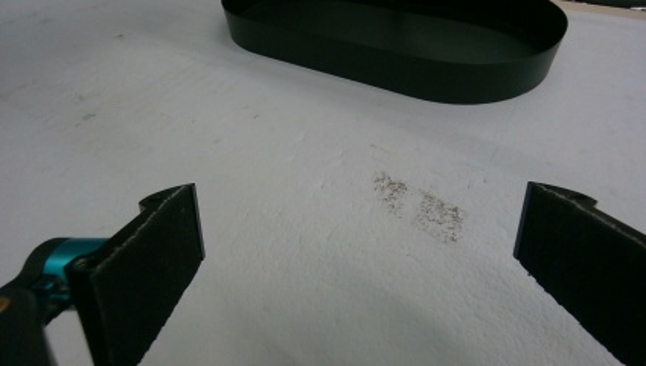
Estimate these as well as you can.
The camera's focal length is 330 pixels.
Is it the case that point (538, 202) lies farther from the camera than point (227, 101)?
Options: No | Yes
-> No
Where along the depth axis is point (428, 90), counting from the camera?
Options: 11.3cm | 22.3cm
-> 22.3cm
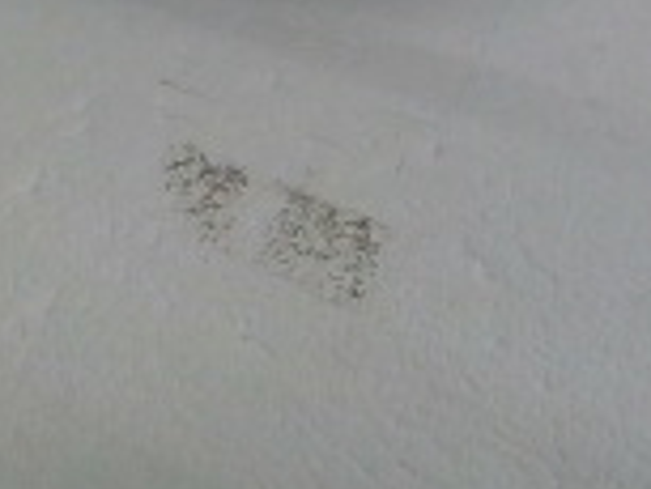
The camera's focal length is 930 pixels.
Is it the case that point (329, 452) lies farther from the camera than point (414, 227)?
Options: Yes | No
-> No
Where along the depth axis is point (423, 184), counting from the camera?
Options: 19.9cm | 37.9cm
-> 19.9cm
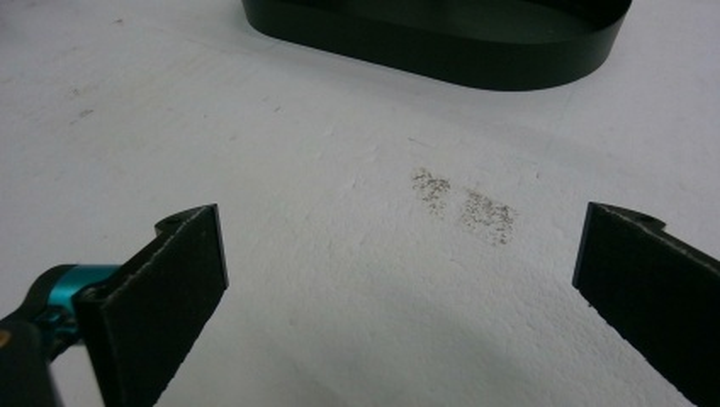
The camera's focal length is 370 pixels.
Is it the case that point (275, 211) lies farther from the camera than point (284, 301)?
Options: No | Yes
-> Yes
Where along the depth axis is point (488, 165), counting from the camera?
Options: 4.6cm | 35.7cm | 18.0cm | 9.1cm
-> 18.0cm
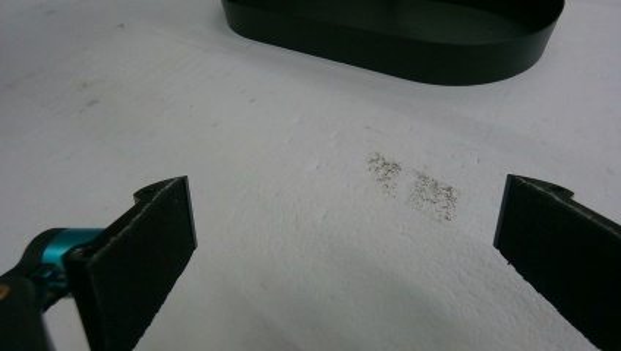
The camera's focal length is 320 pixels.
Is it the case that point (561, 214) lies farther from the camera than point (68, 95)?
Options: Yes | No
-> No
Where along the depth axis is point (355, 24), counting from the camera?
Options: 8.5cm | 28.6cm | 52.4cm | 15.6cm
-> 28.6cm
